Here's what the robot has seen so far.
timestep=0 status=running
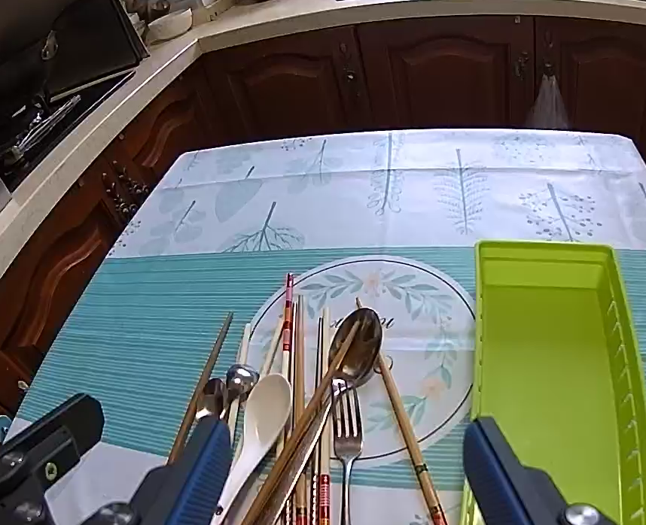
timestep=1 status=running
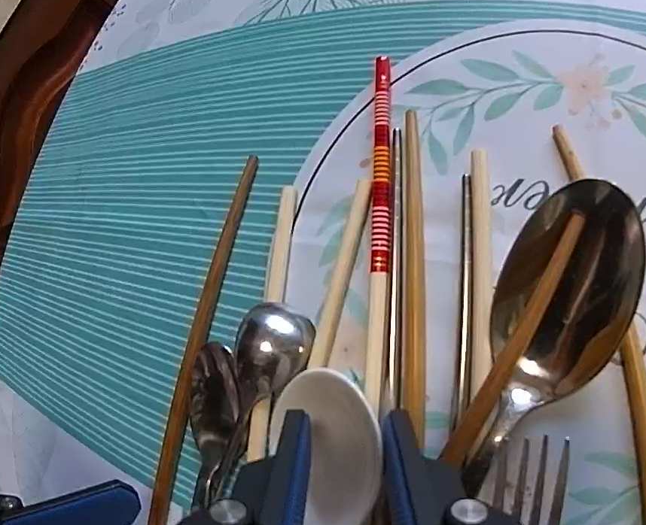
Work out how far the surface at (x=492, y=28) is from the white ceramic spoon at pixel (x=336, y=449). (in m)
0.166
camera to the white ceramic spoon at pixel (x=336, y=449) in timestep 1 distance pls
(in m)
0.122
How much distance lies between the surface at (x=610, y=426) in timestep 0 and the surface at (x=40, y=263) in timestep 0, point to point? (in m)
0.679
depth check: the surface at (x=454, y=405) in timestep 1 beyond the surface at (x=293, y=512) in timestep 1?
yes
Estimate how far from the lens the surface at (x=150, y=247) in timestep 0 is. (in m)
0.539
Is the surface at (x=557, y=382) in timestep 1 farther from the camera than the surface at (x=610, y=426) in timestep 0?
no
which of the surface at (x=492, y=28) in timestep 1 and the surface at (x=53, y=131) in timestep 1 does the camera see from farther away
surface at (x=53, y=131) in timestep 1
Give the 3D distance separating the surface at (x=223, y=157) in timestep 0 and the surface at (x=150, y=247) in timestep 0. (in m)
0.194
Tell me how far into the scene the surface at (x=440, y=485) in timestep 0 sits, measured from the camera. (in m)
0.269
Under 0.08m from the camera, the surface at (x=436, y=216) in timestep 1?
no
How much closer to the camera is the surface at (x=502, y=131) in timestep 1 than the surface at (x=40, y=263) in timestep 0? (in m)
0.414
